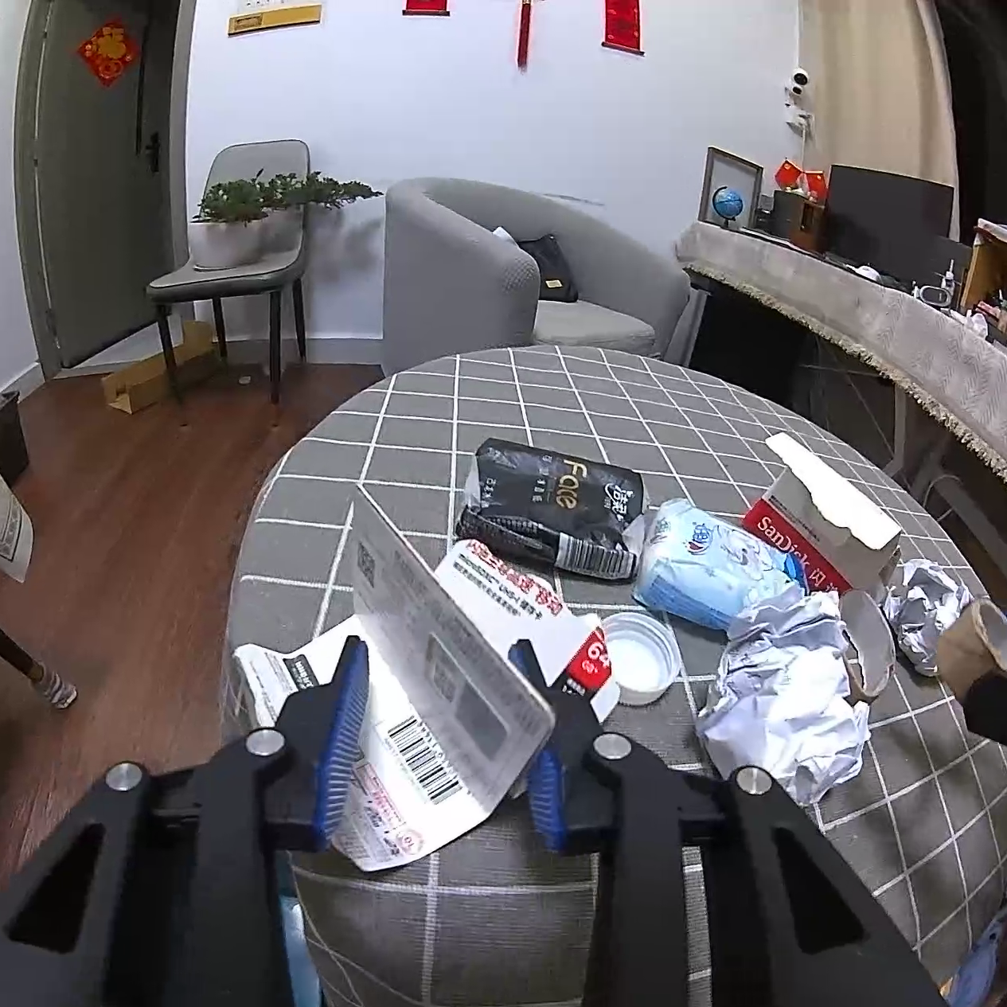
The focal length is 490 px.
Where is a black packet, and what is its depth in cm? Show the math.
Location: (535, 505)
Endpoints: (464, 489), (627, 527)
Span in pixels = sqrt((627 - 464)^2 + (527 - 489)^2) = 167 px
Physical span: about 6.5 cm
Distance = focal length * physical span / span in pixels = 490 * 6.5 / 167 = 19.1 cm
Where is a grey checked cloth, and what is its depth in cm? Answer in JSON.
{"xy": [464, 939], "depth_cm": 8.3}
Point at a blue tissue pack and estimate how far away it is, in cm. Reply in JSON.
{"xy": [703, 569], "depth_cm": 15.5}
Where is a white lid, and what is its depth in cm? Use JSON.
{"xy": [645, 659], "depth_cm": 14.5}
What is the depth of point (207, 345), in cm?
150.0
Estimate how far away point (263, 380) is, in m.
1.543
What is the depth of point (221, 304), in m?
1.495
